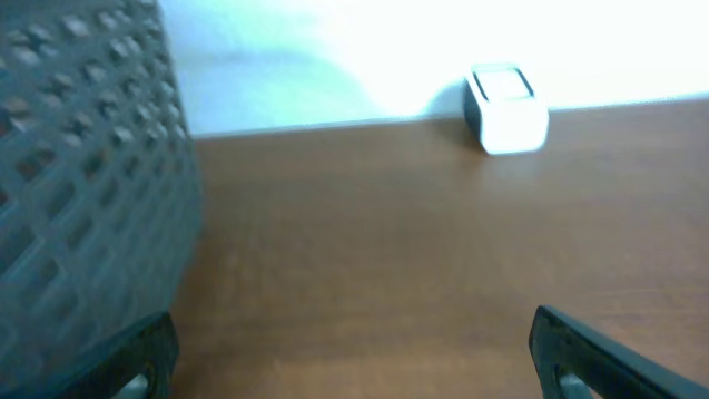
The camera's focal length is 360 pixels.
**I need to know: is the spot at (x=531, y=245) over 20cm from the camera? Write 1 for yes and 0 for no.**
1

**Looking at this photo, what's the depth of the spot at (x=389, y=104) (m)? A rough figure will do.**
The spot at (x=389, y=104) sits about 0.62m away.

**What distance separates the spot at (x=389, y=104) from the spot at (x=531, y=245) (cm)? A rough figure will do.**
Estimated: 35cm.

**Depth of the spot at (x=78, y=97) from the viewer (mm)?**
The spot at (x=78, y=97) sits about 199mm away.

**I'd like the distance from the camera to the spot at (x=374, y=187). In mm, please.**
Approximately 466mm.

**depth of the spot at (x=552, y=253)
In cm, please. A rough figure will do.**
Estimated at 35cm.

